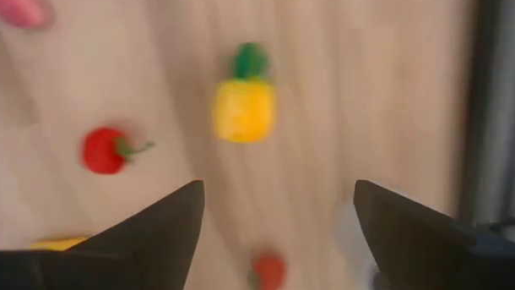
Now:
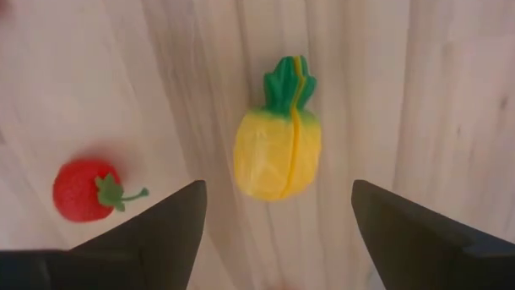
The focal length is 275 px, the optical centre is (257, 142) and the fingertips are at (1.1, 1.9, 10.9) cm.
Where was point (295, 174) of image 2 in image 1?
[258, 117]
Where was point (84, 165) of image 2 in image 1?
[103, 132]
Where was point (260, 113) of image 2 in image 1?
[231, 78]
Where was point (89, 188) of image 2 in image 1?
[109, 148]
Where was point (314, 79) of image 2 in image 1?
[265, 56]
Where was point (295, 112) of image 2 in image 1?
[254, 76]
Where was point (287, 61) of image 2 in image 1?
[247, 47]
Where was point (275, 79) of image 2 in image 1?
[239, 59]
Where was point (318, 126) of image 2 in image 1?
[273, 88]
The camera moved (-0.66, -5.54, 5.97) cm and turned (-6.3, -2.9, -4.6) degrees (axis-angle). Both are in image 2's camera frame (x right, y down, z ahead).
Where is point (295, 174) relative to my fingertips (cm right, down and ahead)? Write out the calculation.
In image 1: (258, 117)
Lens distortion: small
Without the rotation = (258, 117) rotated by (6.3, 2.9, 4.6) degrees = (275, 87)
Disparity in y = 87 - 174 = -87 px
Pixels from centre = 87 - 142 = -55 px
Depth = (focal length * move down - pixels from centre * move ahead) / disparity = (275 * (-5.54) - (-55) * 5.97) / (-87) = (-1523.5 - (-328.35)) / (-87) = -1195.15 / (-87) = 13.7 cm
Right of the camera = (x - centre x) * depth / focal length = (295 - 257) * 13.7 / 275 = 1.9 cm
Down from the camera = (y - centre y) * depth / focal length = (174 - 142) * 13.7 / 275 = 1.6 cm
Offset = (right, down, depth) - fingertips = (1.9, 1.6, 13.7) - (1.1, 1.9, 10.9) = (0.8, -0.3, 2.8) cm
Between the fingers? no
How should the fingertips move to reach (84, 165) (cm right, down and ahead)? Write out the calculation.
In image 1: (103, 132)
Lens distortion: small
Without the rotation = (103, 132) rotated by (6.3, 2.9, 4.6) degrees = (121, 91)
Disparity in y = 91 - 165 = -74 px
Pixels from centre = 91 - 142 = -51 px
Depth = (focal length * move down - pixels from centre * move ahead) / disparity = (275 * (-5.54) - (-51) * 5.97) / (-74) = (-1523.5 - (-304.47)) / (-74) = -1219.03 / (-74) = 16.5 cm
Right of the camera = (x - centre x) * depth / focal length = (84 - 257) * 16.5 / 275 = -10.4 cm
Down from the camera = (y - centre y) * depth / focal length = (165 - 142) * 16.5 / 275 = 1.4 cm
Offset = (right, down, depth) - fingertips = (-10.4, 1.4, 16.5) - (1.1, 1.9, 10.9) = (-11.5, -0.5, 5.6) cm
Between the fingers? no
